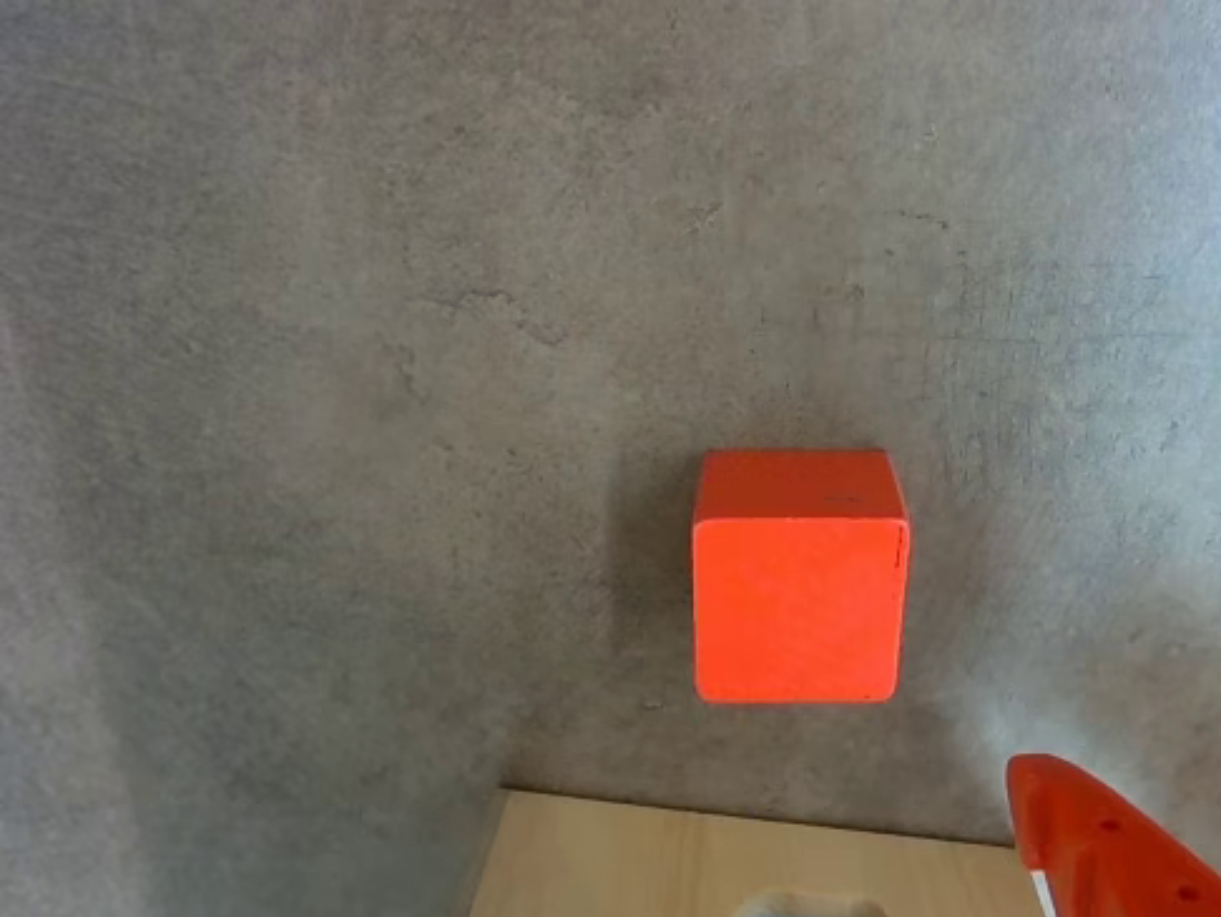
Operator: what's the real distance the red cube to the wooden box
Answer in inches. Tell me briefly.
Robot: roughly 3.1 inches
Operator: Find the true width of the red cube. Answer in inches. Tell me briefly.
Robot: 1.1 inches
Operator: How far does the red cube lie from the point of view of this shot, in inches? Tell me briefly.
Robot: Close to 10.0 inches.
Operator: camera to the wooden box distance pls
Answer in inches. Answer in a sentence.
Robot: That's 12.4 inches.
